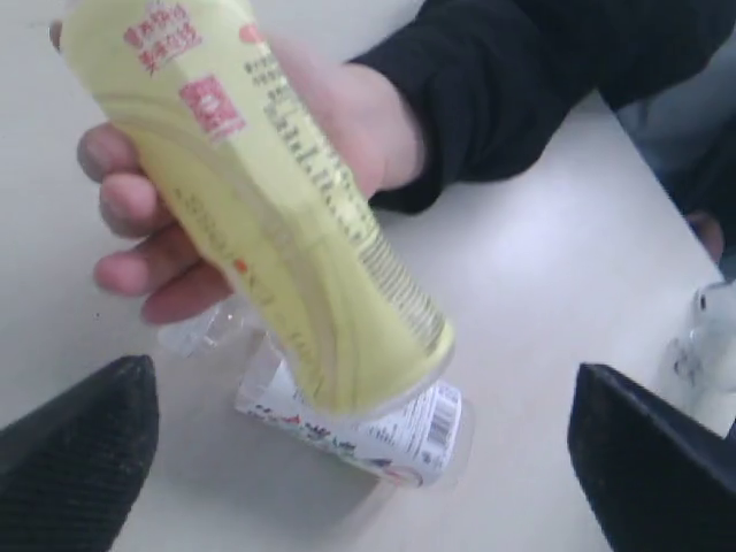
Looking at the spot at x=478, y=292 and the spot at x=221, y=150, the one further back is the spot at x=478, y=292.
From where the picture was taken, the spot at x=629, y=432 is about 9.8 centimeters away.
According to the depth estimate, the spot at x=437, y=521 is 35.9 centimeters from the camera.
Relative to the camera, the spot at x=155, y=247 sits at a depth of 18.9 centimeters.
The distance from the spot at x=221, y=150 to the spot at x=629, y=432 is 10.8 centimeters.
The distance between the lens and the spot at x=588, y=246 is 50.4 centimeters.
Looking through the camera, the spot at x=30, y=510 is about 7.7 centimeters away.
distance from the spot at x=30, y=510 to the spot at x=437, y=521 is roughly 32.5 centimeters
